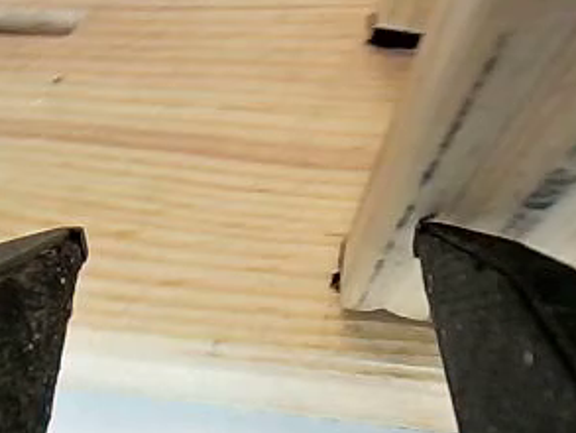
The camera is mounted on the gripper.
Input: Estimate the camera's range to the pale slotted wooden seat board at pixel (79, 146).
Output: 169 millimetres
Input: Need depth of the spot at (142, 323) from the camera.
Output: 137 millimetres
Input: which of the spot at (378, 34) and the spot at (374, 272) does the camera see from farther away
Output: The spot at (378, 34)
